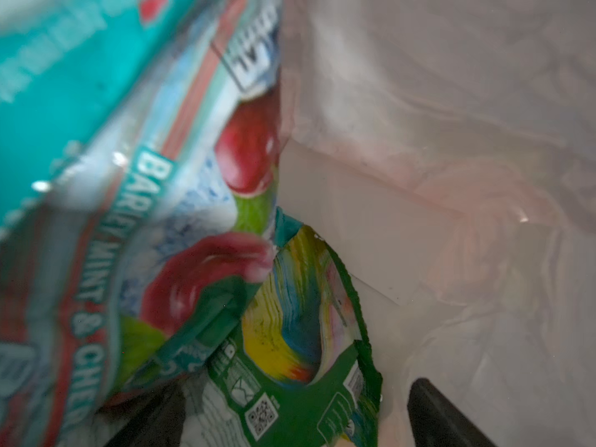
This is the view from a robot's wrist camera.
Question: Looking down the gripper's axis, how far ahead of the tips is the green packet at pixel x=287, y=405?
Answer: 0.010 m

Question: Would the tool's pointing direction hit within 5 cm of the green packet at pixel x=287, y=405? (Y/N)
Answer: Y

